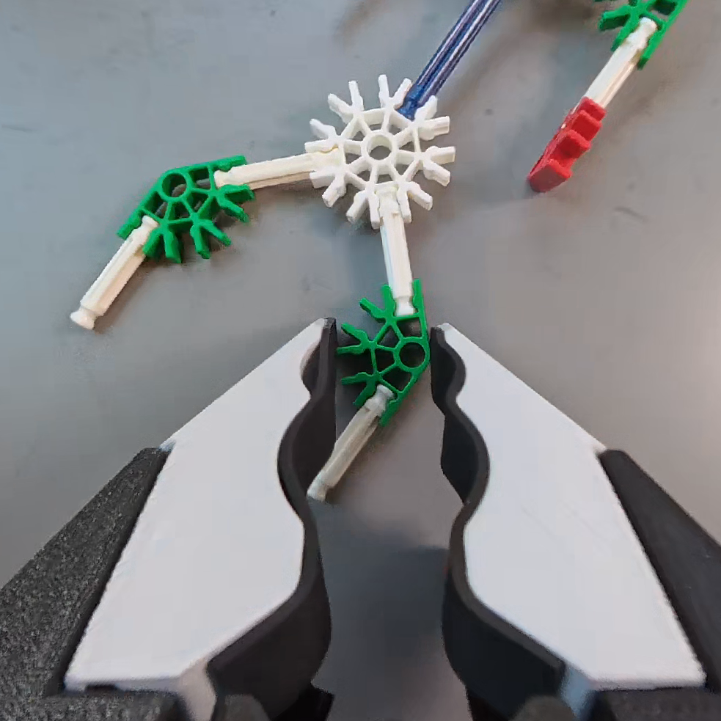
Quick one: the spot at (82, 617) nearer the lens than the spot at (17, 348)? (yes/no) Yes.
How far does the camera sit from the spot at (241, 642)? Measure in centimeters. 6.5cm.
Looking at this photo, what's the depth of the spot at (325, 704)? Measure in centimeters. 14.3cm.
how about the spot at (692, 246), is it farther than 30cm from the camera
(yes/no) No.
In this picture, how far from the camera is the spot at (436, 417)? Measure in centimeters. 15.3cm.
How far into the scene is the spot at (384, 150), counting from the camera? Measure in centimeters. 16.1cm.
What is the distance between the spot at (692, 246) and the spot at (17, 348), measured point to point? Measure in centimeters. 18.2cm.
